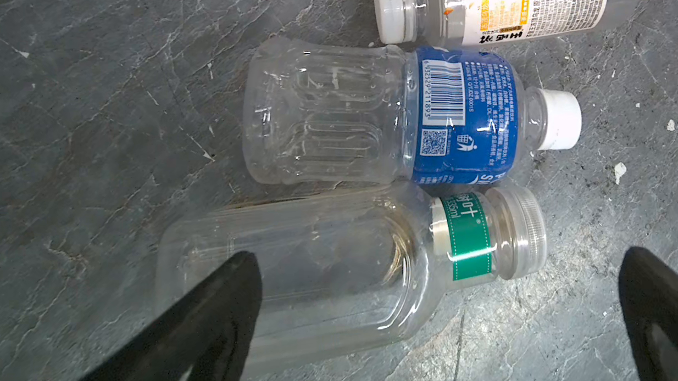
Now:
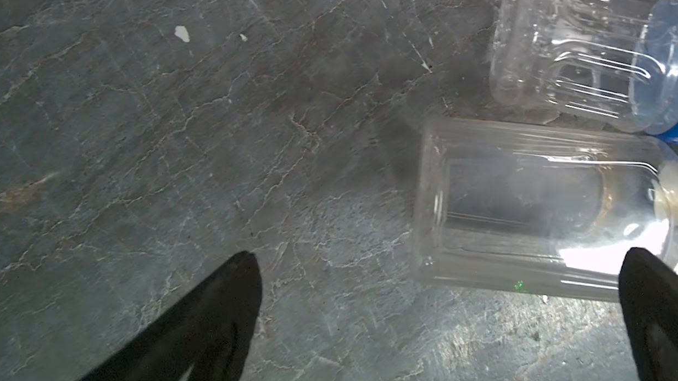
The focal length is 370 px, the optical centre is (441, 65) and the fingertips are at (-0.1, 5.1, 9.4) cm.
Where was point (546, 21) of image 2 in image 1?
[276, 108]
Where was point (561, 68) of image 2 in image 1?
[300, 146]
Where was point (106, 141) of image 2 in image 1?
out of view
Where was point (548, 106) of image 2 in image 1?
[303, 179]
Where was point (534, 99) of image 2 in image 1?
[287, 176]
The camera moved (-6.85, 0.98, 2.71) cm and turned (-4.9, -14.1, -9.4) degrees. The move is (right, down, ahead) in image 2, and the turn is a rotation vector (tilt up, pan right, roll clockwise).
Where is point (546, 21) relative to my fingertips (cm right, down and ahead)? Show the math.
Match in image 1: (276, 108)
Lens distortion: small
Corrected for the turn = (276, 108) rotated by (4.9, 14.1, 9.4) degrees = (374, 56)
Shift in x = 374 - 546 = -172 px
Pixels from centre = 374 - 441 = -67 px
Depth = (focal length * move right - pixels from centre * move ahead) / shift = (370 * (-6.85) - (-67) * 2.71) / (-172) = (-2534.5 - (-181.57)) / (-172) = -2352.93 / (-172) = 13.7 cm
Right of the camera = (x - centre x) * depth / focal length = (546 - 441) * 13.7 / 370 = 3.9 cm
Down from the camera = (y - centre y) * depth / focal length = (21 - 65) * 13.7 / 370 = -1.6 cm
From the fingertips = (right, down, depth) - fingertips = (3.9, -1.6, 13.7) - (-0.1, 5.1, 9.4) = (4.0, -6.7, 4.3) cm
Between the fingers? no
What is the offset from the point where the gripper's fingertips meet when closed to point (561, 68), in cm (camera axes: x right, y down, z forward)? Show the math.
Match in image 1: (300, 146)
Lens distortion: small
Corrected for the turn = (300, 146) rotated by (4.9, 14.1, 9.4) degrees = (390, 94)
Shift in x = 390 - 561 = -171 px
Pixels from centre = 390 - 441 = -51 px
Depth = (focal length * move right - pixels from centre * move ahead) / shift = (370 * (-6.85) - (-51) * 2.71) / (-171) = (-2534.5 - (-138.21)) / (-171) = -2396.29 / (-171) = 14.0 cm
Right of the camera = (x - centre x) * depth / focal length = (561 - 441) * 14.0 / 370 = 4.5 cm
Down from the camera = (y - centre y) * depth / focal length = (68 - 65) * 14.0 / 370 = 0.1 cm
From the fingertips = (right, down, depth) - fingertips = (4.5, 0.1, 14.0) - (-0.1, 5.1, 9.4) = (4.6, -5.0, 4.6) cm
Between the fingers? no
